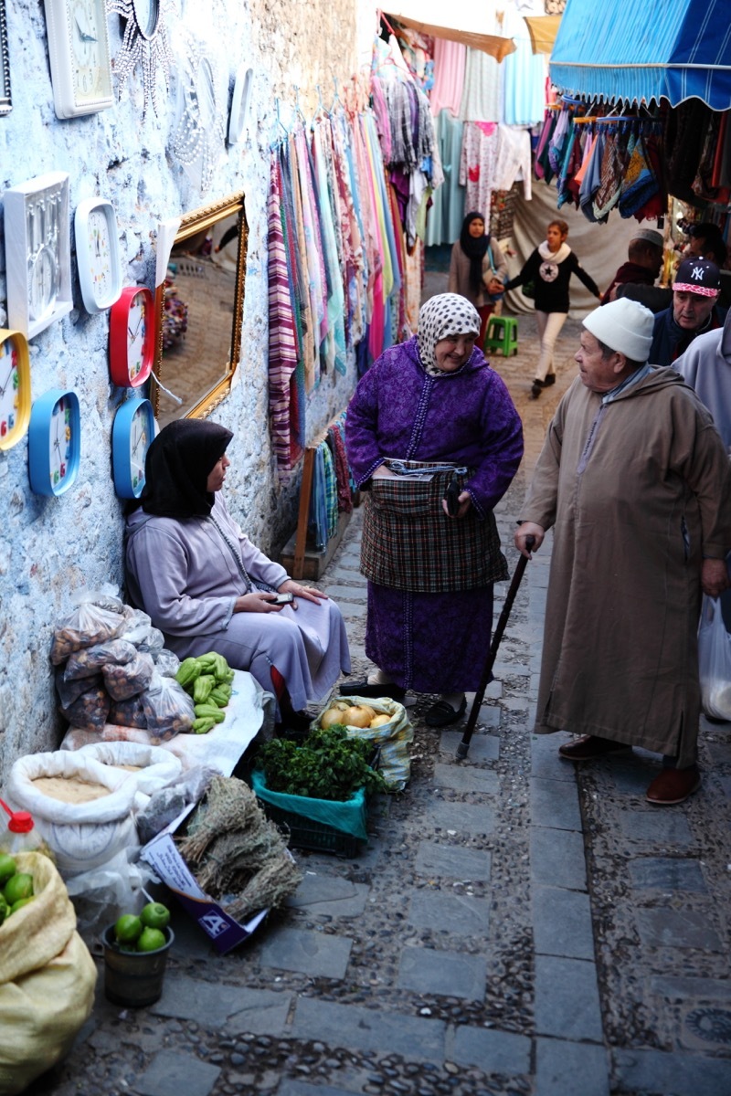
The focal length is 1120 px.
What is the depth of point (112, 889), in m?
3.45
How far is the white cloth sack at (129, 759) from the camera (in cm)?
379.9
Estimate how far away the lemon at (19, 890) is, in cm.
299.8
